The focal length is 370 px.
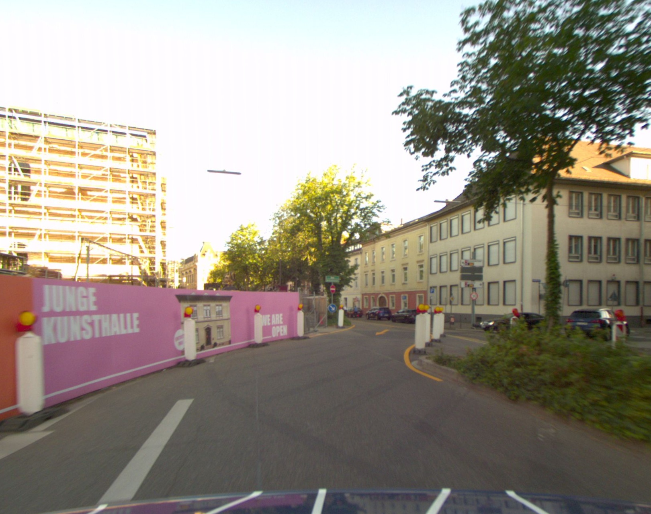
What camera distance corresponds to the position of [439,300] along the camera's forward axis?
1539 inches

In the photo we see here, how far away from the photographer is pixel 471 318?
3384 centimetres

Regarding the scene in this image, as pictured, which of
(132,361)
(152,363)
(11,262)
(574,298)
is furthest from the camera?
(574,298)

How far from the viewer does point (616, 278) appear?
29.2 meters

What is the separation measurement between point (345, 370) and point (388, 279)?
42230 mm

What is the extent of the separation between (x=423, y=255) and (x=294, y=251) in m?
15.0

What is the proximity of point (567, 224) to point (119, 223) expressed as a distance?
128 feet

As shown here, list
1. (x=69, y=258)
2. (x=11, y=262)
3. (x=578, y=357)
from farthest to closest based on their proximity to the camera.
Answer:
(x=69, y=258)
(x=11, y=262)
(x=578, y=357)

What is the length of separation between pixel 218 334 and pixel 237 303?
1517 millimetres

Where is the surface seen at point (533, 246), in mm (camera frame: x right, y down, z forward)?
(15769, -667, 28105)

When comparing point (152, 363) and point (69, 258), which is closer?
point (152, 363)

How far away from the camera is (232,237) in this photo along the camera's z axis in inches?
1902

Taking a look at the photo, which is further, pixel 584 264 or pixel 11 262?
pixel 584 264

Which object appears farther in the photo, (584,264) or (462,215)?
(462,215)

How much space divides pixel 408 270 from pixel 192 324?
38357 millimetres

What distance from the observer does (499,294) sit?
102 feet

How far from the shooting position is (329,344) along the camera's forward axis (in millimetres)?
13935

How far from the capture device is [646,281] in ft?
98.4

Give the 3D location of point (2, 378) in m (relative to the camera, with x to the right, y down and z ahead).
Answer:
(-4.26, 1.61, 4.62)

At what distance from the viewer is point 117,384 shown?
22.7 feet

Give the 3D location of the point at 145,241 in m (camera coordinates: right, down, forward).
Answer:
(-18.38, -1.39, 37.83)

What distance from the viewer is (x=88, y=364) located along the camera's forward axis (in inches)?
245

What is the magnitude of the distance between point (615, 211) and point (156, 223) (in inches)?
1669
